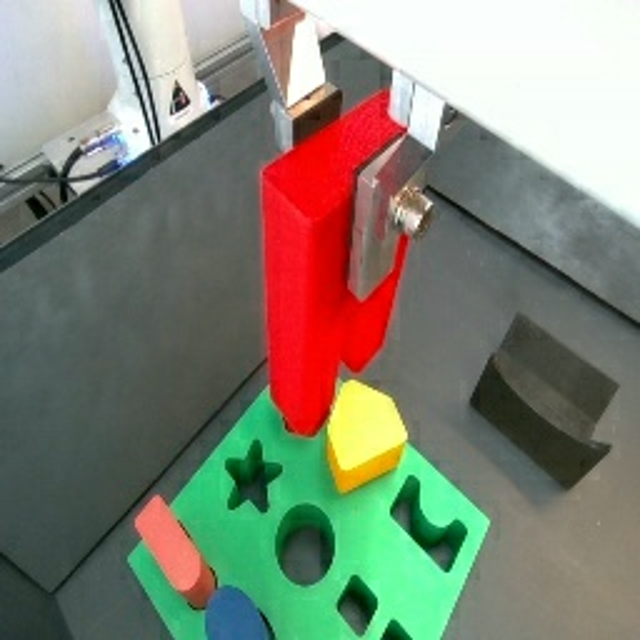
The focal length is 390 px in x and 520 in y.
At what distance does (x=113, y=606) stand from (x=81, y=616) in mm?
29

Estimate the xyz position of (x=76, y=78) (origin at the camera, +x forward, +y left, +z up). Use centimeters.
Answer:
(75.3, 45.9, 35.6)

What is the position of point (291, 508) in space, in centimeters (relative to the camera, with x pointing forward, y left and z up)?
(35.7, 1.9, -12.7)

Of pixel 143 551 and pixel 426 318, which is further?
pixel 426 318

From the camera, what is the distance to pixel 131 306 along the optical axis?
0.399m

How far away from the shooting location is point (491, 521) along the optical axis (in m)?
0.398

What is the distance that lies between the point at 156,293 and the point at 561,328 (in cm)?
50.6

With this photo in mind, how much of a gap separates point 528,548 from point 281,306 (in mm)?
369

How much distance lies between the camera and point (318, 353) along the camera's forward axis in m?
0.162

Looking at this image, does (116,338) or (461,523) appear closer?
(461,523)

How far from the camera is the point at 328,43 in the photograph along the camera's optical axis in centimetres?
53.9

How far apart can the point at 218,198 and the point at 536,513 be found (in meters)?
0.429

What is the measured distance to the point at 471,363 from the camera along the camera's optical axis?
1.604 ft

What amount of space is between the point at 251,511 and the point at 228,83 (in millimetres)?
827

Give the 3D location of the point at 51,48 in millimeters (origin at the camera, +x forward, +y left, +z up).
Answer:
(707, 476, 375)

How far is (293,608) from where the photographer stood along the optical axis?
318 millimetres

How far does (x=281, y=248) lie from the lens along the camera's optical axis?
13.4 centimetres

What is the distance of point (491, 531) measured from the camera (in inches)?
15.47

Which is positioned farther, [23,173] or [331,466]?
[23,173]

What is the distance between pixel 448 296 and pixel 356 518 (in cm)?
29.0

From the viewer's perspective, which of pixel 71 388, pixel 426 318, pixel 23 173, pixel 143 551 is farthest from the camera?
pixel 23 173

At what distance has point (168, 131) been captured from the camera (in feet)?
1.884

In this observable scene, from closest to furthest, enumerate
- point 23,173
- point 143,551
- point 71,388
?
1. point 143,551
2. point 71,388
3. point 23,173
